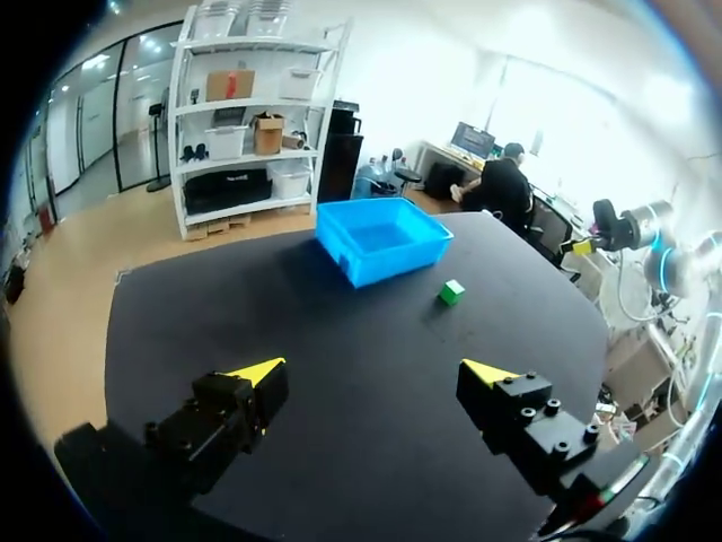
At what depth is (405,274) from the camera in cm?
43.7

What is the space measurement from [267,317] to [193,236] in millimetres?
1615

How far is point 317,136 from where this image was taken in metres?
1.757

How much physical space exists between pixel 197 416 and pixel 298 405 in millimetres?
202

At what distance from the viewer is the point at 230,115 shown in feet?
3.713

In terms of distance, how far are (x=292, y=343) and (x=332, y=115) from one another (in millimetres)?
2079

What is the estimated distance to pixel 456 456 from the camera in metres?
0.206

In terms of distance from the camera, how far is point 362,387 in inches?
10.23

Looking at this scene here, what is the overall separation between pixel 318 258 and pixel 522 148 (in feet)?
7.183

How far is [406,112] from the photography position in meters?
2.155

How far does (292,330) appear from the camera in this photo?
0.977 ft

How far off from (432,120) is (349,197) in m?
1.504

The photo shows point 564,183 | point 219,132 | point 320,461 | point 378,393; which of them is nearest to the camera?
point 320,461

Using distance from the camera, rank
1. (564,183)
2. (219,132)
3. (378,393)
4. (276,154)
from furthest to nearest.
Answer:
(564,183) > (276,154) > (219,132) > (378,393)

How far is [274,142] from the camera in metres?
1.325

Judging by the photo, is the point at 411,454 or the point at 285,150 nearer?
the point at 411,454

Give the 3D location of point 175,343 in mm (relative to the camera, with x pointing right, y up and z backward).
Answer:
(-261, -90, -226)

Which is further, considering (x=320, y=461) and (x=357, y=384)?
(x=357, y=384)

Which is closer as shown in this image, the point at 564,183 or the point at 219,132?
the point at 219,132

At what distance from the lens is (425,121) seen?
2.351 m

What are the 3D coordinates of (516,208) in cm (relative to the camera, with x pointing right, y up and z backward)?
(117.8, 55.5, -162.7)

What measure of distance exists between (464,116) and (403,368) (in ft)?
11.434

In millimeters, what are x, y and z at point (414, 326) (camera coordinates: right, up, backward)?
(64, -76, -348)
